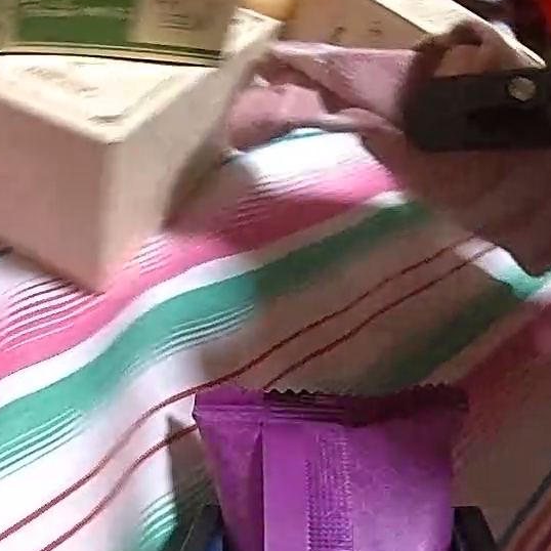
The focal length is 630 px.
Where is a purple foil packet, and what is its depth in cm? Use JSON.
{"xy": [338, 492], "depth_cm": 9.9}
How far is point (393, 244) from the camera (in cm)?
21.0
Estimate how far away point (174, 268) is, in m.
0.170
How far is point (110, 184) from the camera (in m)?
0.127
